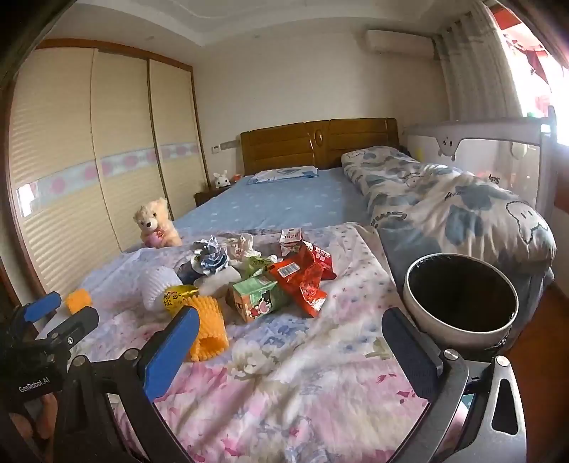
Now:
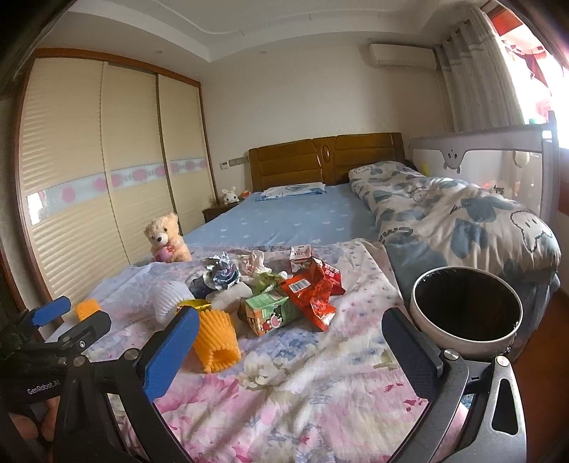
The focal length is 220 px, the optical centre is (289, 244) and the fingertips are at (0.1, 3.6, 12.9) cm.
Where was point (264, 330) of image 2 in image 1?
[252, 316]
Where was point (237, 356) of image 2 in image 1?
[225, 344]
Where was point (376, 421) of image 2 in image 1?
[368, 414]
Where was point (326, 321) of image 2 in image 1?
[316, 306]
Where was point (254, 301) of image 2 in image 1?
[242, 286]
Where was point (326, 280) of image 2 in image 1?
[316, 264]
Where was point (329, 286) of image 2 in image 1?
[319, 270]
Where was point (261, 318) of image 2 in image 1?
[250, 303]
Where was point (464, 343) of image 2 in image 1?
[460, 333]
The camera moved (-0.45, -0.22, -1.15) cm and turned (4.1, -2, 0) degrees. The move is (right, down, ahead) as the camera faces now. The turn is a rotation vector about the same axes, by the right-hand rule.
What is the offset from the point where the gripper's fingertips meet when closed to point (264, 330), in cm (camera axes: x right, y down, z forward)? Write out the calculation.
Match in image 1: (252, 316)
Lens distortion: small
Corrected for the turn = (252, 316) rotated by (-4.1, 2, 0) degrees = (259, 333)
Parallax in x = 259 - 264 = -5 px, too small to triangulate
Estimated depth ~ 28.7 cm
Right of the camera ~ -3.5 cm
Down from the camera ~ 11.9 cm
From the fingertips = (right, down, depth) - fingertips = (-3.5, 11.9, 28.7) - (0.1, 3.6, 12.9) = (-3.6, 8.3, 15.8) cm
Between the fingers? no
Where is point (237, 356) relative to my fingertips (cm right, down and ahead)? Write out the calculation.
Match in image 1: (225, 344)
Lens distortion: too large to triangulate
Estimated depth ~ 23.8 cm
Right of the camera ~ -6.3 cm
Down from the camera ~ 13.6 cm
From the fingertips = (right, down, depth) - fingertips = (-6.3, 13.6, 23.8) - (0.1, 3.6, 12.9) = (-6.4, 10.0, 10.9) cm
Between the fingers? no
